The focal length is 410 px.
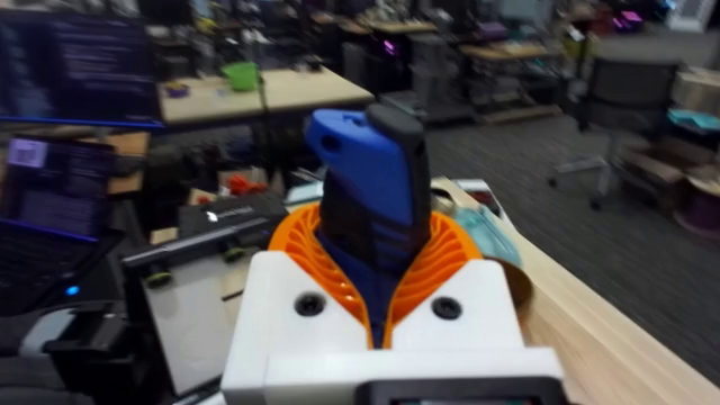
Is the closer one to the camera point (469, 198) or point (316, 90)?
point (469, 198)

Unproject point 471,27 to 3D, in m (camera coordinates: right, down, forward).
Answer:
(1.200, -1.903, 4.621)

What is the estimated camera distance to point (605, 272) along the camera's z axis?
222.5 cm

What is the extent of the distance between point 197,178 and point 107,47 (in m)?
1.56

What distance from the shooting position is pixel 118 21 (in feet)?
4.34

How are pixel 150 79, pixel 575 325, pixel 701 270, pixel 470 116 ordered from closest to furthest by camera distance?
pixel 575 325, pixel 150 79, pixel 701 270, pixel 470 116

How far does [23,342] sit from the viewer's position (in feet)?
1.31

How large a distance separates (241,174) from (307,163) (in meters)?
1.19

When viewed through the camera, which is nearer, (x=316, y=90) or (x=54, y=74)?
(x=54, y=74)

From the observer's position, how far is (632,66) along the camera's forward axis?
100.86 inches

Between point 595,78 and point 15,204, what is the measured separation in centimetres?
302.9

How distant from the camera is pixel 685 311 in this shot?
197.3cm

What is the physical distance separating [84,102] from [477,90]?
13.609ft

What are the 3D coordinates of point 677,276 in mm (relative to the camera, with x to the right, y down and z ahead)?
(1678, 427, 2204)

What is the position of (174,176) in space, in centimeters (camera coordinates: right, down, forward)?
(-124.4, -13.6, 269.6)

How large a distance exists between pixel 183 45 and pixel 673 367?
6.12m

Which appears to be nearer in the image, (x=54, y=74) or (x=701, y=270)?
(x=54, y=74)

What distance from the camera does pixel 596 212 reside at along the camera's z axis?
2828 millimetres

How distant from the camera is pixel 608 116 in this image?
8.982ft

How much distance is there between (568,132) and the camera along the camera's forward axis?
14.322 feet

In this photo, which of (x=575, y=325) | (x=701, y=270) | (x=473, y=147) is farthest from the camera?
(x=473, y=147)

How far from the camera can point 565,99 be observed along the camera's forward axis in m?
4.61

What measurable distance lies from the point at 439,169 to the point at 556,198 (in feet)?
3.03
